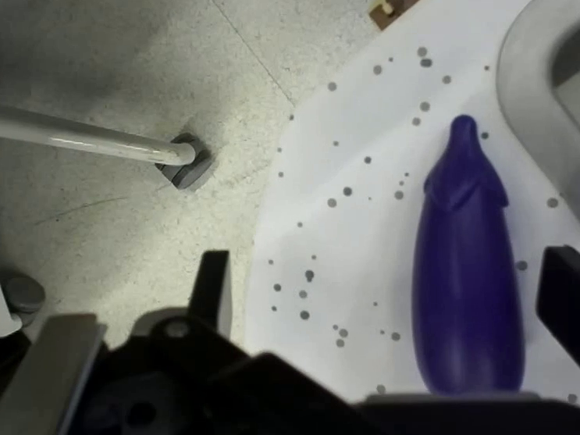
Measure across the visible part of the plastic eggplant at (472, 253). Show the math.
Actual size ≈ 2.6 cm
Edge pixels: (413, 257), (511, 252)
Size in the image = sqrt((511 - 413)^2 + (257 - 252)^2) = 98 px
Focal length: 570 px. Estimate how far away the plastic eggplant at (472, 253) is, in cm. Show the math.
Distance from the camera = focal length * actual size / size in the image = 570 * 2.6 / 98 = 15.1 cm
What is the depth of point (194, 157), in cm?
75.0
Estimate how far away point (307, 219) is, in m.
0.19
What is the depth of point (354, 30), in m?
0.70
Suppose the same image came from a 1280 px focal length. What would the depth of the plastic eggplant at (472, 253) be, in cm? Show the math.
Distance from the camera = focal length * actual size / size in the image = 1280 * 2.6 / 98 = 34.0 cm
